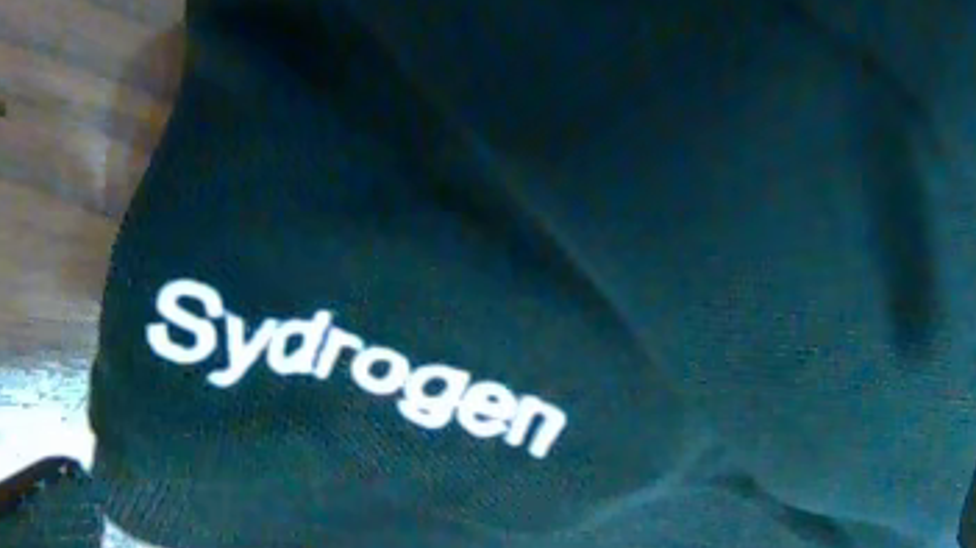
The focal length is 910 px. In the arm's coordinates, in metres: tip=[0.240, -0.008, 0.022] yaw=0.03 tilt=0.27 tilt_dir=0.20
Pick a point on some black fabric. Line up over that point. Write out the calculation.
Black fabric: at (793, 23)
Going straight down, the gripper lands at: (449, 351)
Offset right in the picture ≈ 0.047 m
Offset up in the picture ≈ 0.042 m
Picture right, in the arm's axes = (cos(yaw), sin(yaw)) = (cos(0.03), sin(0.03)) = (1.000, 0.030)
Picture up, in the arm's axes = (-sin(yaw), cos(yaw)) = (-0.030, 1.000)
Move = offset right × picture right + offset up × picture up = 0.047 × (1.000, 0.030) + 0.042 × (-0.030, 1.000) = (0.046, 0.043) m
Target = tip + move = (0.240, -0.008) + (0.046, 0.043) = (0.286, 0.035) m
Distance to move = √(0.046² + 0.043²) = 0.063 m
Lined up to begin with (within 0.02 m)? 0.063 ≥ 0.02, so no
